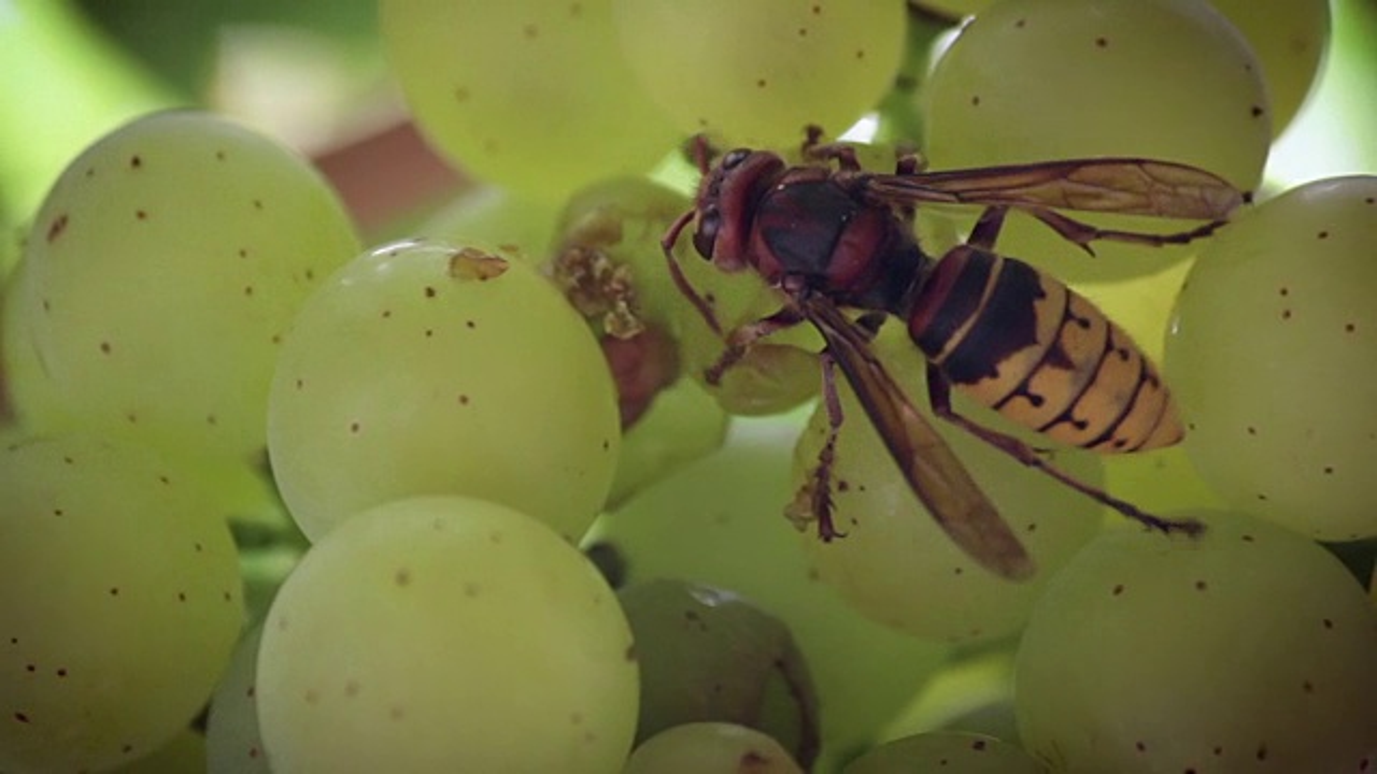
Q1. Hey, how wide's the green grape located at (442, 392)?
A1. 0.016 m

